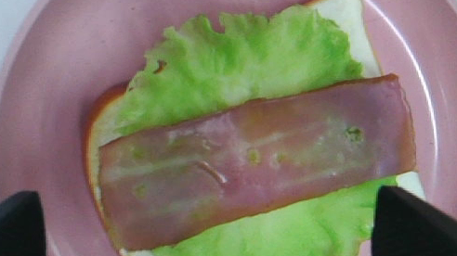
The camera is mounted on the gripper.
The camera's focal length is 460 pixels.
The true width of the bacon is 4.0 centimetres.
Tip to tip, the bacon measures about 11.9 centimetres.
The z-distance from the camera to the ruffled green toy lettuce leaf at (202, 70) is 17.7 centimetres.
